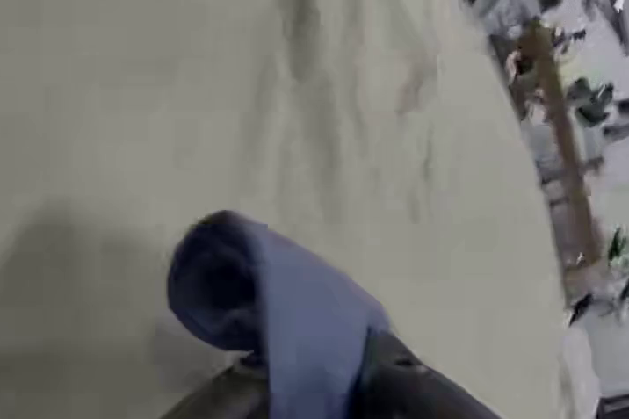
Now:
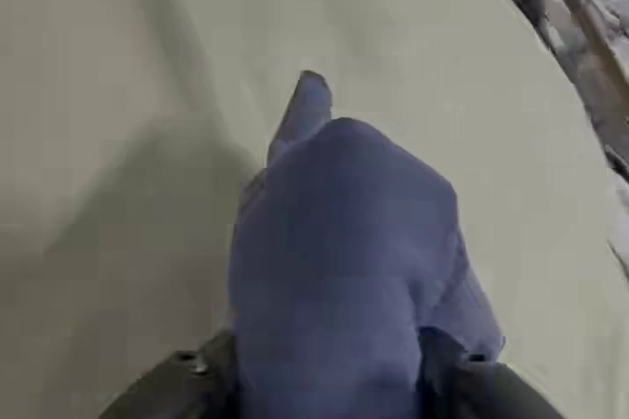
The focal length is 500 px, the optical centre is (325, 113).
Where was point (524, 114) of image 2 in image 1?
[511, 206]
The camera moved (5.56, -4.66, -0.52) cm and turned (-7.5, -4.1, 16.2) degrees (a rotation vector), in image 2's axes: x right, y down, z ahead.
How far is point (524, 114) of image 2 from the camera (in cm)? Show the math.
Match in image 1: (511, 206)
Lens distortion: too large to triangulate
Depth ≈ 74.2 cm
